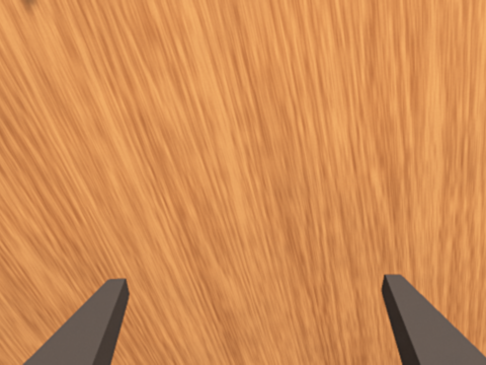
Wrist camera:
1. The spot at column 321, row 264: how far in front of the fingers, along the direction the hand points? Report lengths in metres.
I'd say 0.13 m.
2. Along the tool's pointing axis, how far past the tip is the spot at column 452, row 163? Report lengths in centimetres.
13 cm forward.
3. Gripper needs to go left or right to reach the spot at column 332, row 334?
Easy: right.
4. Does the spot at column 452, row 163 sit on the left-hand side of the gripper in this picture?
no
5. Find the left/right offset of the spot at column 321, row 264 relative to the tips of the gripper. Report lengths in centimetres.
Maybe 4 cm right.
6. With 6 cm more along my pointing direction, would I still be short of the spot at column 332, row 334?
yes
